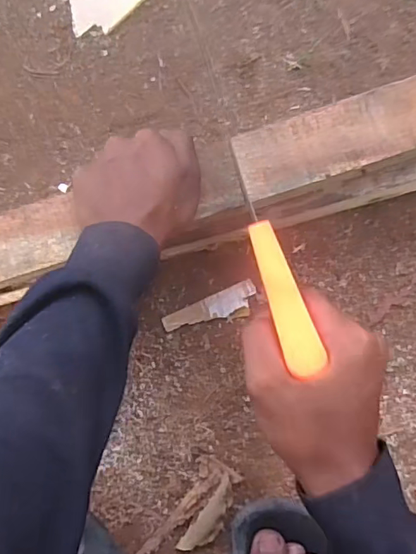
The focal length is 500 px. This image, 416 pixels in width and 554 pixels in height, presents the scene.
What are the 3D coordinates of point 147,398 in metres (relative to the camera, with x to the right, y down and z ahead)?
(-0.061, 0.122, 0.502)

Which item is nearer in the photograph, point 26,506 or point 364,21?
point 26,506

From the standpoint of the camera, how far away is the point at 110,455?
0.50m

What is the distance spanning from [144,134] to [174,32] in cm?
19.7

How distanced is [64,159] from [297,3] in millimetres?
290

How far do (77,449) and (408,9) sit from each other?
0.51 m

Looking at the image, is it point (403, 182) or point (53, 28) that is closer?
point (403, 182)

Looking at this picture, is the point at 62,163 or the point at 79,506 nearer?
the point at 79,506

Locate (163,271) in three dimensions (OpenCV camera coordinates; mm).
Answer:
(-45, -6, 503)

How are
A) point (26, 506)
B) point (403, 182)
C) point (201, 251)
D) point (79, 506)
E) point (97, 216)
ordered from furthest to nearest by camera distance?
1. point (201, 251)
2. point (403, 182)
3. point (97, 216)
4. point (79, 506)
5. point (26, 506)

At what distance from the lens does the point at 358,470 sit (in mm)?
285

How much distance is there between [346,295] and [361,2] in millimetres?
295

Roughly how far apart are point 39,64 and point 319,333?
43.5cm

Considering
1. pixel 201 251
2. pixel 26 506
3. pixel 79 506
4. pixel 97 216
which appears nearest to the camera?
pixel 26 506

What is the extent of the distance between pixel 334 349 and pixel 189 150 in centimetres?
19.8

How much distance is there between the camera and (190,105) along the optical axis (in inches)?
20.24

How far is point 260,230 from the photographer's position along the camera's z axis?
0.31m

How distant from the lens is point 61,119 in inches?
20.69

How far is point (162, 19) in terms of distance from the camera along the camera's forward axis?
521 mm

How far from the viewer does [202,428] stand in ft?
1.62

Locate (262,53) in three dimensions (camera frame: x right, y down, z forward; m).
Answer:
(0.055, -0.230, 0.511)

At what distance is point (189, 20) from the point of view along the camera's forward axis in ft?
1.70

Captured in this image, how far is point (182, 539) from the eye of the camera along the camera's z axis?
48.5 centimetres
